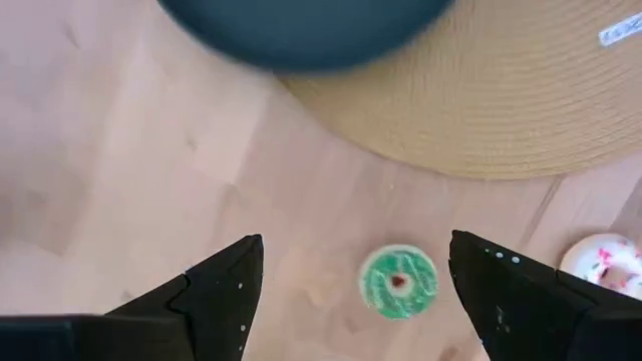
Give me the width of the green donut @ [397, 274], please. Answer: 4.9 centimeters.
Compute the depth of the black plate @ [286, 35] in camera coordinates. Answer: 18.6 centimeters.
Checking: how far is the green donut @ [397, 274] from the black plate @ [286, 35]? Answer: 15.9 centimeters.
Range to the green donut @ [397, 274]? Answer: 20.4 centimeters.
